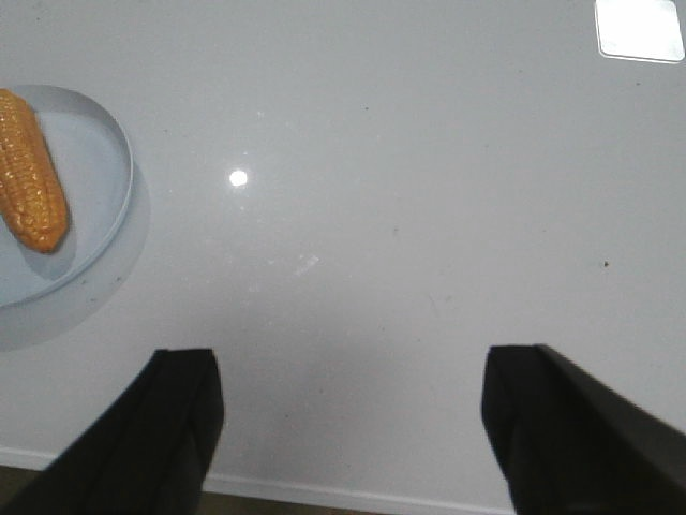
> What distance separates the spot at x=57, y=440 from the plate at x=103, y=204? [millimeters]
The distance is about 166 millimeters.
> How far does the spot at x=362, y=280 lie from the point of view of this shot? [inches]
Its depth is about 14.6 inches.
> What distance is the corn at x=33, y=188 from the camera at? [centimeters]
36.2 centimeters, roughly.
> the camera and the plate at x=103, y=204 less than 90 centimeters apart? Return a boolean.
true
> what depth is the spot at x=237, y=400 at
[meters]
Approximately 0.337 meters.
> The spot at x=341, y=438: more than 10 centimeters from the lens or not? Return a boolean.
true
